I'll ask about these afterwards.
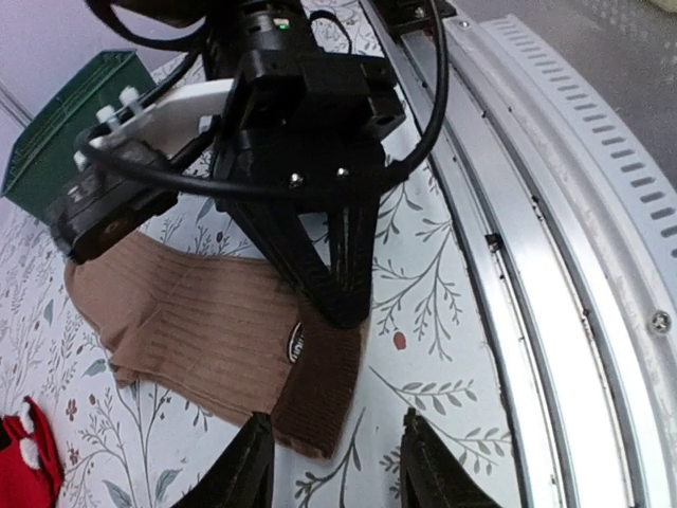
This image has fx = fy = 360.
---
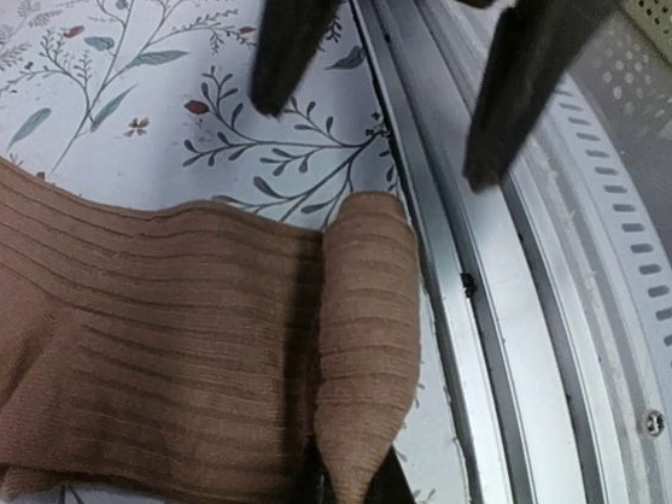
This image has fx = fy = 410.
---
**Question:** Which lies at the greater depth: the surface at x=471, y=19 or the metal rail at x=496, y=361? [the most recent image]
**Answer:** It's the surface at x=471, y=19.

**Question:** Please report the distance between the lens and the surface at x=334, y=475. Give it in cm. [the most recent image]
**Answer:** 7.2 centimetres, roughly.

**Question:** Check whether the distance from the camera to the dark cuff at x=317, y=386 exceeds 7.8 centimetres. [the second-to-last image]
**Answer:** yes

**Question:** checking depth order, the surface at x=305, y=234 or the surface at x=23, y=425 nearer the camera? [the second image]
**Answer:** the surface at x=23, y=425

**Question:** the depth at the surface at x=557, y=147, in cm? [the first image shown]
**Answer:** Maybe 17.2 centimetres.

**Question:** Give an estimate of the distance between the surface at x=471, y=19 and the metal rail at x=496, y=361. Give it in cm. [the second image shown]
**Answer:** The distance is about 20.3 centimetres.

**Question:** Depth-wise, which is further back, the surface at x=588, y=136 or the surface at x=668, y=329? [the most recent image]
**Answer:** The surface at x=588, y=136, it's more distant.

